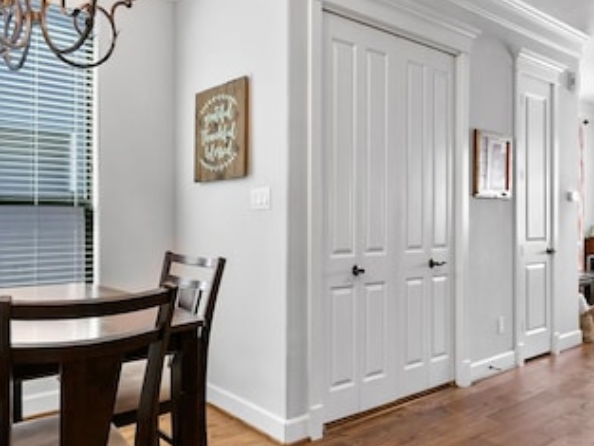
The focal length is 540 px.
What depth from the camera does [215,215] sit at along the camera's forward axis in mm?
3177

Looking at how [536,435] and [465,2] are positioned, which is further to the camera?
[465,2]

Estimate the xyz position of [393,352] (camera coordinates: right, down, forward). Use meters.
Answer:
(0.54, 0.77, 3.39)

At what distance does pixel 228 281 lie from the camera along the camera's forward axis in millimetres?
3111

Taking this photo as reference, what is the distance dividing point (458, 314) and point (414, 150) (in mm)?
1148

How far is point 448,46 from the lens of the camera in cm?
368

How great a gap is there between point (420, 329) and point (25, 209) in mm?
2515

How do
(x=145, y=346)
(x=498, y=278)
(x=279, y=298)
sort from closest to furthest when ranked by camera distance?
(x=145, y=346), (x=279, y=298), (x=498, y=278)

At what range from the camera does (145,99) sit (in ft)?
10.8

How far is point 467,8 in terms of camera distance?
388 cm

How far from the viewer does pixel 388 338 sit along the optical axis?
3.35m

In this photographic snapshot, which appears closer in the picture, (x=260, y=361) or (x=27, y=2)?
(x=27, y=2)

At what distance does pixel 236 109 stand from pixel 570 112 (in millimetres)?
3360

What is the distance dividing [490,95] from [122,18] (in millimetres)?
2646

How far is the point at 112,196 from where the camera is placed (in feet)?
10.4

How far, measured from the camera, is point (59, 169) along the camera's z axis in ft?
9.92

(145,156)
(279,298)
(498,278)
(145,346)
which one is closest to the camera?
(145,346)

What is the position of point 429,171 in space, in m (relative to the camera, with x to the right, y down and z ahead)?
(0.79, -0.33, 3.61)

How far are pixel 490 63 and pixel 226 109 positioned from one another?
2.15 meters

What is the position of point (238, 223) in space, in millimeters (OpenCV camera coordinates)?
(-351, -2, 3036)

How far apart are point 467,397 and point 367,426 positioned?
2.91ft

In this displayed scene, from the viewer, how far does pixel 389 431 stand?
303 centimetres
